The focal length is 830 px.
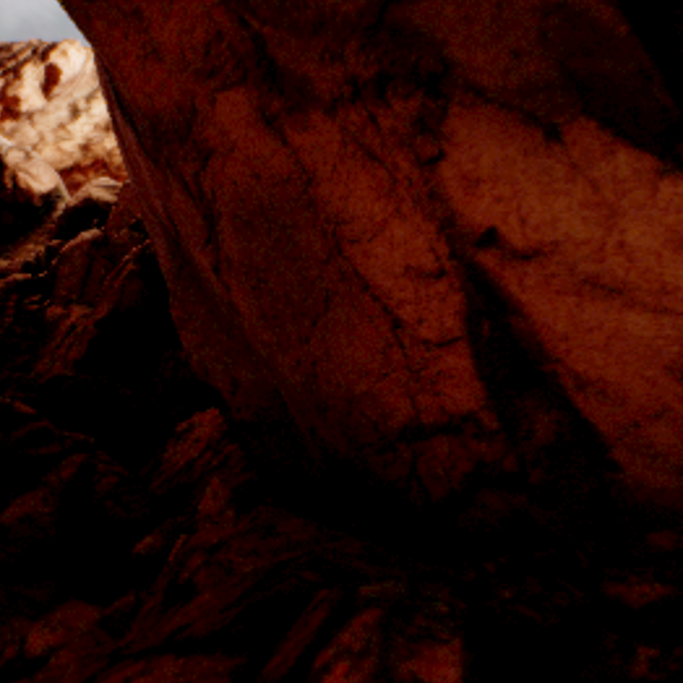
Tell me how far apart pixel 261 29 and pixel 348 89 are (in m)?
0.93

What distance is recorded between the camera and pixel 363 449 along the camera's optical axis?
31.7 feet

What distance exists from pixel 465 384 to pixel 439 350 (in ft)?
1.35

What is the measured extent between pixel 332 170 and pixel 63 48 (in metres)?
37.5

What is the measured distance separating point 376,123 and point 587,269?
2.12 m

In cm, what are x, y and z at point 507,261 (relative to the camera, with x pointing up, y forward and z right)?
(67, 707, 134)

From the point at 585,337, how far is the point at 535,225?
40.3 inches

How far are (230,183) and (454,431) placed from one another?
349 cm

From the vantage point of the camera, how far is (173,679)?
6223mm

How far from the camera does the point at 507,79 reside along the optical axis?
6020mm

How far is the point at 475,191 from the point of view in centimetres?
684

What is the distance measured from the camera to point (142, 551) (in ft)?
48.5

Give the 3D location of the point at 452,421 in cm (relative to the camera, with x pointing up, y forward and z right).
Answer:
(-79, 857, 108)

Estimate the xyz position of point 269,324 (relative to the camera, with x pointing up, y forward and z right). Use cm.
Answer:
(21, 980, -88)

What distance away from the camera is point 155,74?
822 centimetres

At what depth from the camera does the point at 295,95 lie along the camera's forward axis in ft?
24.4

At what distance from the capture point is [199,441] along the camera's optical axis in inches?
812

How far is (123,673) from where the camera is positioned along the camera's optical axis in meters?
6.66
